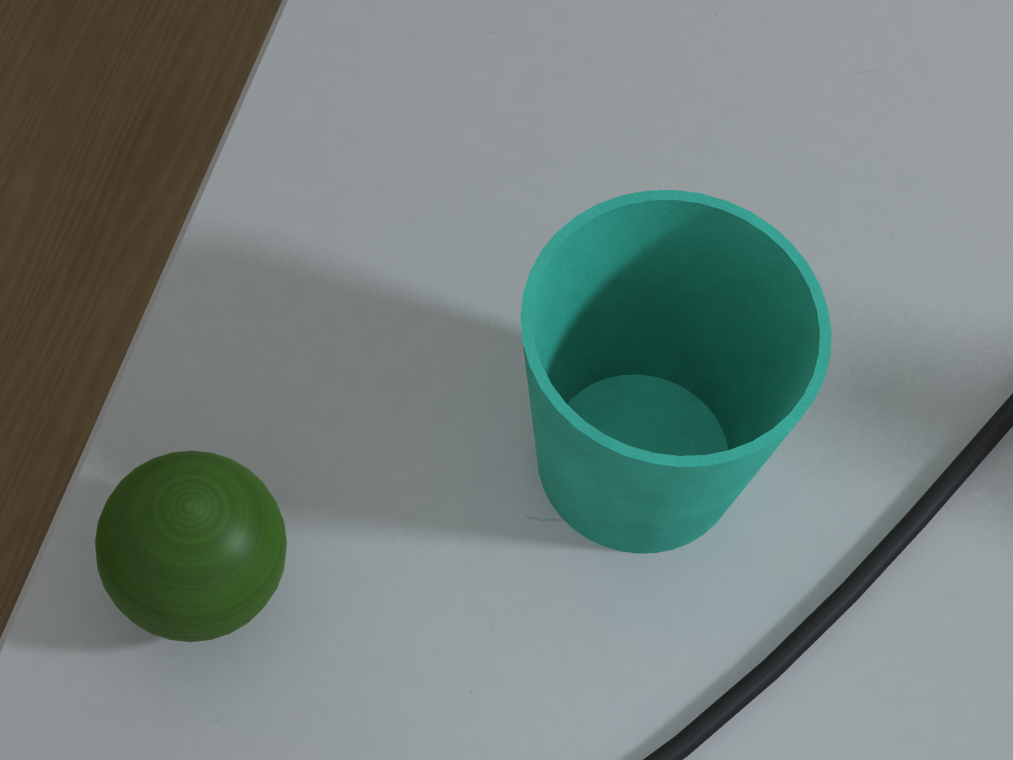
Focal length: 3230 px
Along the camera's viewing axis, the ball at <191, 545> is 81 cm out.
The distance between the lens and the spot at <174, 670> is 85 cm.
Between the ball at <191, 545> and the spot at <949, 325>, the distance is 24 cm.
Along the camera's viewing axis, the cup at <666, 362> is 89 cm out.
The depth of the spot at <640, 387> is 89 cm.
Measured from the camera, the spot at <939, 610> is 87 cm away.
